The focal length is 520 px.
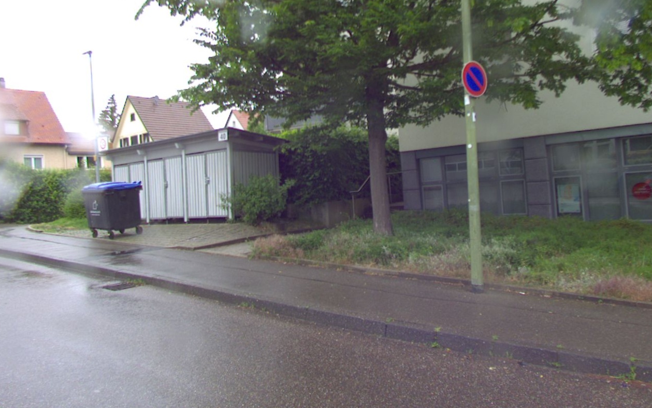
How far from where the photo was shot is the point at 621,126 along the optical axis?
10.7m

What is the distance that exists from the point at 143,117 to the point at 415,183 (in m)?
45.4

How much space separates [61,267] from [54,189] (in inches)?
582

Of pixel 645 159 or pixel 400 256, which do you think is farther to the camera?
pixel 645 159

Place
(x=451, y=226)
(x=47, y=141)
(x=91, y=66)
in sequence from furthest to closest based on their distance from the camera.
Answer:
(x=47, y=141)
(x=91, y=66)
(x=451, y=226)

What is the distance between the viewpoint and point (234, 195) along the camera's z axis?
40.8 feet

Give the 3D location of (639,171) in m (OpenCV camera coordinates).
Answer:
(6.28, -0.65, 10.66)

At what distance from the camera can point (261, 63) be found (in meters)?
8.64

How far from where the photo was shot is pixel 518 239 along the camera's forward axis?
788 centimetres

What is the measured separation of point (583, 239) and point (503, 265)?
7.42ft

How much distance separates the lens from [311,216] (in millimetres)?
13788

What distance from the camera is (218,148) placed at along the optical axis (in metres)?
12.7

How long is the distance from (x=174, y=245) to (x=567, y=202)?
855 centimetres

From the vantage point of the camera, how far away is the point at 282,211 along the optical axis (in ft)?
39.7

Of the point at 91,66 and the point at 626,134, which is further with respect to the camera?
the point at 91,66

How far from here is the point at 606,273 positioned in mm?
6379

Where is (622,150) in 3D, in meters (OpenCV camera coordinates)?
(6.03, -1.08, 10.80)

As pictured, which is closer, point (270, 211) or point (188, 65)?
point (188, 65)

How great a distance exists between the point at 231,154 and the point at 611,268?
8.58 meters

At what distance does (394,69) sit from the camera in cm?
736

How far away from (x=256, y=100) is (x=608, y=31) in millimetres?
5786

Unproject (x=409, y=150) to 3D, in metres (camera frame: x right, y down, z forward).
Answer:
(2.14, -1.35, 13.44)

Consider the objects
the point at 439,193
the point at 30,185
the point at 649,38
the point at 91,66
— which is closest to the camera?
the point at 649,38
